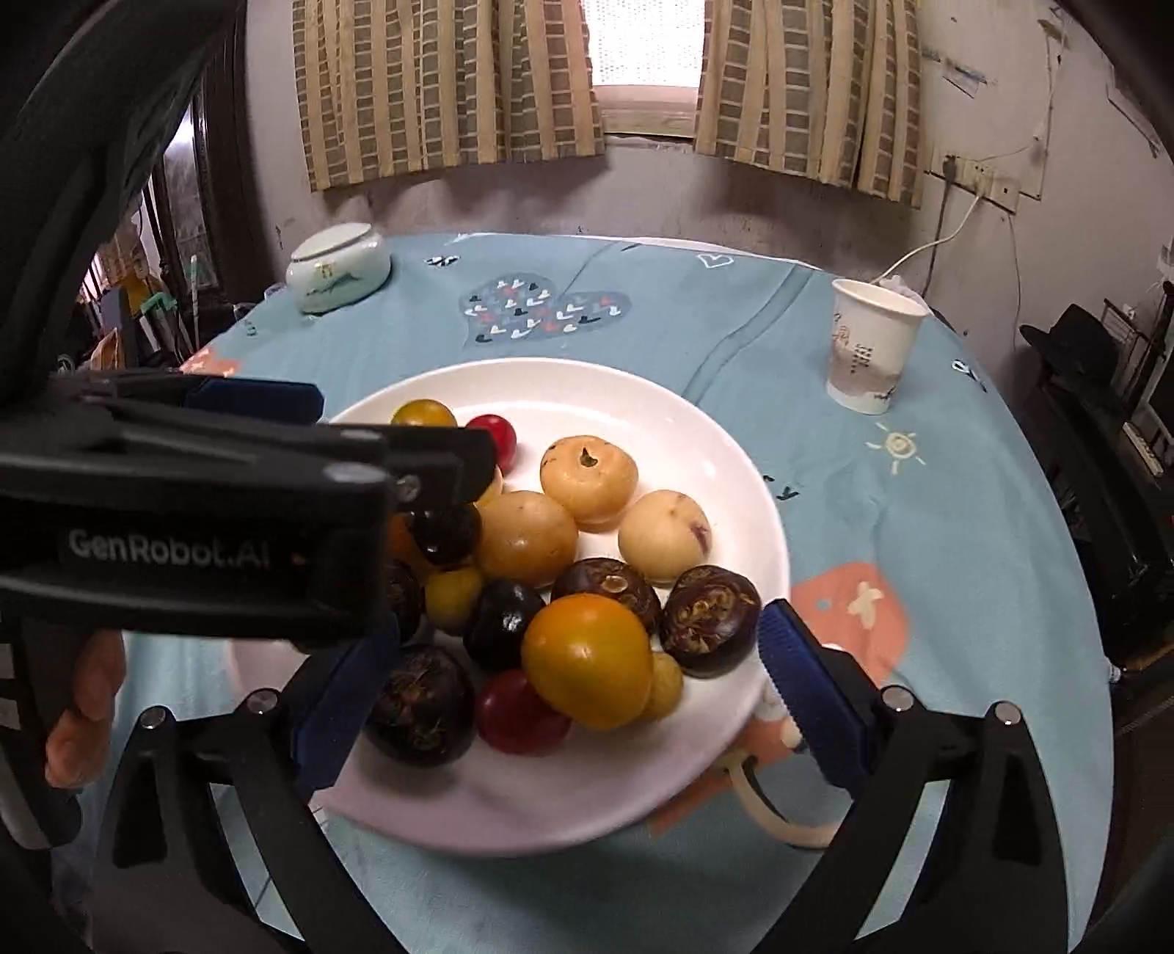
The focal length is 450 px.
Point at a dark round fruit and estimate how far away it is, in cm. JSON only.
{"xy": [609, 577], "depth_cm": 16.9}
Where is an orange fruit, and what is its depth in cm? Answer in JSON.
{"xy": [585, 647], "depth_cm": 11.9}
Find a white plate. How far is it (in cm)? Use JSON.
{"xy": [491, 803], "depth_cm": 11.9}
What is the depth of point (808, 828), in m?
0.108
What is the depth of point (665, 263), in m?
0.449
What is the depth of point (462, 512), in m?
0.165
